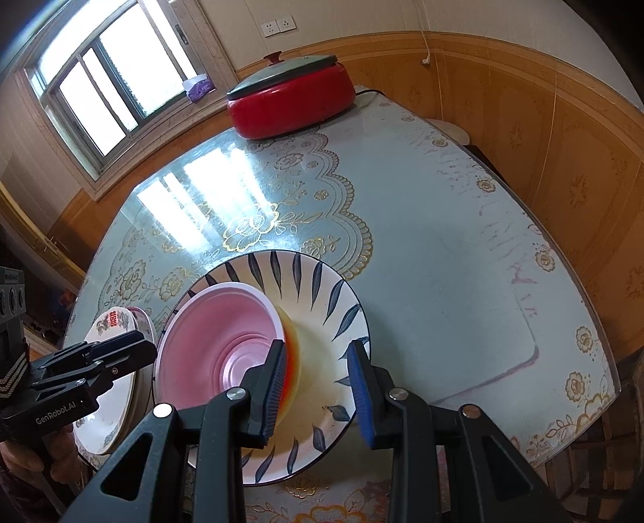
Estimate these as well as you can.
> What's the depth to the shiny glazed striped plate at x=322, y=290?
around 18.2 centimetres
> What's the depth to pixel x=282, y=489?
around 14.4 centimetres
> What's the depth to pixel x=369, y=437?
around 6.6 centimetres
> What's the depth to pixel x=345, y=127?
around 43.6 centimetres
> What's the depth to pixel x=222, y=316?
around 18.7 centimetres
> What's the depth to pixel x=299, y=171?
around 37.6 centimetres
